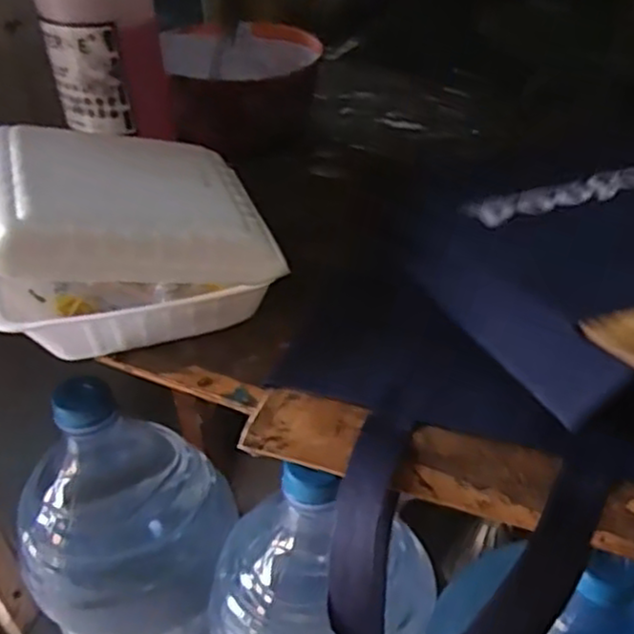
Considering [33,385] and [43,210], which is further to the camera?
[33,385]

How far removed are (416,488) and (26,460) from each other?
608 mm

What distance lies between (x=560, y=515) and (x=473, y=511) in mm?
47

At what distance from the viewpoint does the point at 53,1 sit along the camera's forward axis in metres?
0.559

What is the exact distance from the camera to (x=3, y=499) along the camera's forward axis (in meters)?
0.842

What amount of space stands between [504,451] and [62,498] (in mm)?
538

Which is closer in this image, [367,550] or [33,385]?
[367,550]

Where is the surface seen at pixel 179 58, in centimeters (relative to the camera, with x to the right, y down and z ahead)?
(-13.7, -25.5, 80.2)

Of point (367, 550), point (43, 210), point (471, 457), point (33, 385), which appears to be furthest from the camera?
point (33, 385)

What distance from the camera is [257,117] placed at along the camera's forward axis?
2.382 ft

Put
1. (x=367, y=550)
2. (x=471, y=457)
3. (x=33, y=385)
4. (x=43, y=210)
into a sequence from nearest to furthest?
1. (x=367, y=550)
2. (x=471, y=457)
3. (x=43, y=210)
4. (x=33, y=385)

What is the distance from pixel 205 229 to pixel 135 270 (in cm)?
5.1

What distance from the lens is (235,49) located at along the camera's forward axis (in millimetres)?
793

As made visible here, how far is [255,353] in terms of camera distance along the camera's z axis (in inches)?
19.47

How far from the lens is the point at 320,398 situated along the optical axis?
1.474 ft

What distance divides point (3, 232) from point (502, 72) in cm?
115.5

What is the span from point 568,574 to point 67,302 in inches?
15.09

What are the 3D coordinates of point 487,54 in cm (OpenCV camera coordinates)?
(31.9, -46.5, 137.7)

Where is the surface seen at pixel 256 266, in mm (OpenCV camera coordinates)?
(-37, -28, 471)

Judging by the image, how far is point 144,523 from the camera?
2.672ft

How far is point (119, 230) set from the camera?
17.61 inches

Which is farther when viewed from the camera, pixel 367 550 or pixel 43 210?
pixel 43 210

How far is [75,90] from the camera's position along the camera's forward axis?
58.7 centimetres
